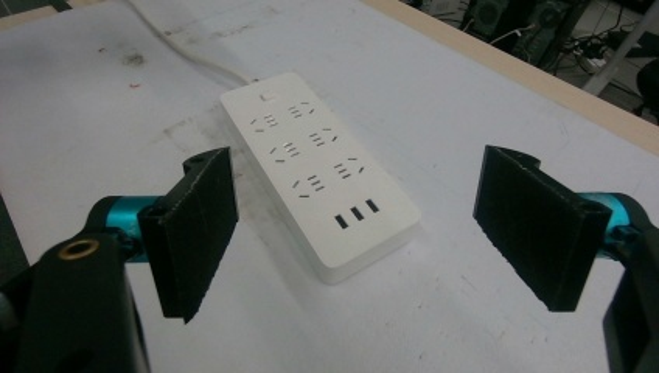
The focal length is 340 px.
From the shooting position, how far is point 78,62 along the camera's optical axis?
402 millimetres

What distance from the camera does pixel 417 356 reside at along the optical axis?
21.8 centimetres

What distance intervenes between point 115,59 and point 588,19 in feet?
7.38

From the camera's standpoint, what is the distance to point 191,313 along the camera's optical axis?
83 mm

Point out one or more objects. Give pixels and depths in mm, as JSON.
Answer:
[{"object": "strip", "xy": [317, 171], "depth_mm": 269}]

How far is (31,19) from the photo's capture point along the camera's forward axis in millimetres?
463

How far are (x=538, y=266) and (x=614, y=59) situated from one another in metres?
1.73

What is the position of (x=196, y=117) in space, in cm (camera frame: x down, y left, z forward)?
(-7.3, 13.7, 35.0)

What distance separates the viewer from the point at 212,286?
0.24 metres

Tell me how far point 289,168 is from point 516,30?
1.78 m

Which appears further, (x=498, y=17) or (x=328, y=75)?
(x=498, y=17)

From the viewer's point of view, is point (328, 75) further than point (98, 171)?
Yes

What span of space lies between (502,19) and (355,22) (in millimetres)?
1457

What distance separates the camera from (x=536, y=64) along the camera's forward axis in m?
1.66

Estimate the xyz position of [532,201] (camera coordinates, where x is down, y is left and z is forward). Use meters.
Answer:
(0.004, -0.054, 0.088)

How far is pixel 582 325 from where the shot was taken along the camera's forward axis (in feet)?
0.77

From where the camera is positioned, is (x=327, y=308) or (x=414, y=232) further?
(x=414, y=232)

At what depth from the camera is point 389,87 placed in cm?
39.1
